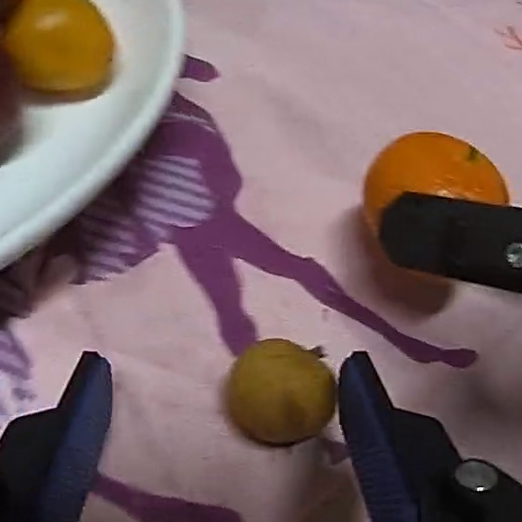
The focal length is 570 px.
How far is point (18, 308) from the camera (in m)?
0.145
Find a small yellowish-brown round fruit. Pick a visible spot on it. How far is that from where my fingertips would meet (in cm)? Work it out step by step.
Where the fingertips would meet: at (221, 375), depth ≈ 13.1 cm
Small yellowish-brown round fruit: at (280, 391), depth ≈ 12.3 cm
Forward = object depth - fingertip depth = 12.3 - 13.1 = -0.8 cm
Right of the fingertips ≈ 1.3 cm
Down from the fingertips ≈ 0.2 cm
Straight-line distance = √(forward² + right² + down²) = √((-0.8)² + 1.3² + 0.2²) = 1.5 cm
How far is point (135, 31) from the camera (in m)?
0.207
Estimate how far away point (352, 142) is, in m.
0.212
